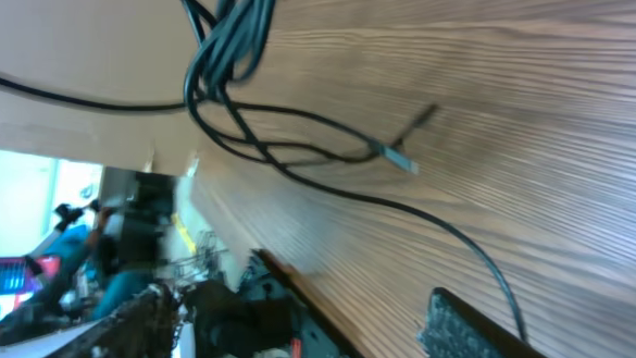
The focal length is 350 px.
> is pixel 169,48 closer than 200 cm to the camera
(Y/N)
Y
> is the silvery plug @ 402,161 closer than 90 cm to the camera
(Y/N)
Y
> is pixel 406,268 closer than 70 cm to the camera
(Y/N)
Y
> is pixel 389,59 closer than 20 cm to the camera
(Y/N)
N
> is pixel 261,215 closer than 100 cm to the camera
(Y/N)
Y
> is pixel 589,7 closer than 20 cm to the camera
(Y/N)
N
